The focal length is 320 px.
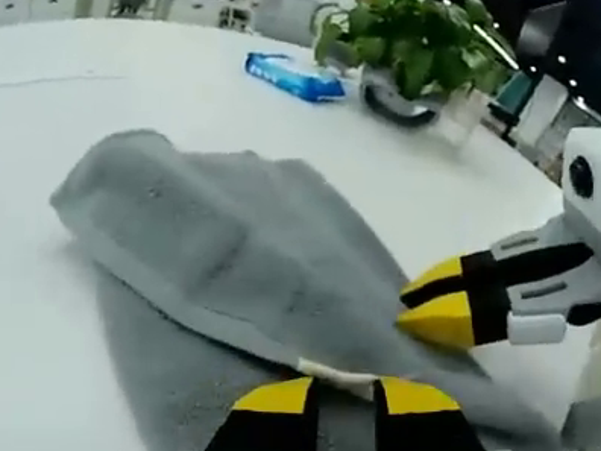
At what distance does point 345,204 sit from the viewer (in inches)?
10.28

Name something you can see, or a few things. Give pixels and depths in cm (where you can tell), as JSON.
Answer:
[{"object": "potted plant", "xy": [410, 41], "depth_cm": 47.5}, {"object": "grey towel", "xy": [235, 255]}, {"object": "blue packet", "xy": [293, 75], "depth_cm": 50.3}, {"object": "small white label", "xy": [334, 374]}]

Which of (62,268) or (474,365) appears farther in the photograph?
(474,365)

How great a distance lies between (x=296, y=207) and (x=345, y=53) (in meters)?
0.498

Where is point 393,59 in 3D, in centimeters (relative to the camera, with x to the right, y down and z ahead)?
(15.5, -29.4, 49.6)

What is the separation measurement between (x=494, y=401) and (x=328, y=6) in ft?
2.326

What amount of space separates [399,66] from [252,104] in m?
0.271

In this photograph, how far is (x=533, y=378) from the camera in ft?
0.629

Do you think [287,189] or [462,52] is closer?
[287,189]

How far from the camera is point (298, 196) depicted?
247 millimetres

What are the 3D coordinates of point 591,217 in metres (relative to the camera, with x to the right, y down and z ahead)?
(0.153, -0.007, 0.119)

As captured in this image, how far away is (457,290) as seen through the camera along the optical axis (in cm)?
17.8

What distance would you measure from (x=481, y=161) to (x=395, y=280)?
0.672 meters

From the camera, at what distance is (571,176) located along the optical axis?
13.1 centimetres

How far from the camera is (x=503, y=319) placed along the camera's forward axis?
0.139 metres

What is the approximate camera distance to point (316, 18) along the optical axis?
0.564m

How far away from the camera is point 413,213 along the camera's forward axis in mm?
330

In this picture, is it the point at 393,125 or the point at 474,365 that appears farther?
the point at 393,125
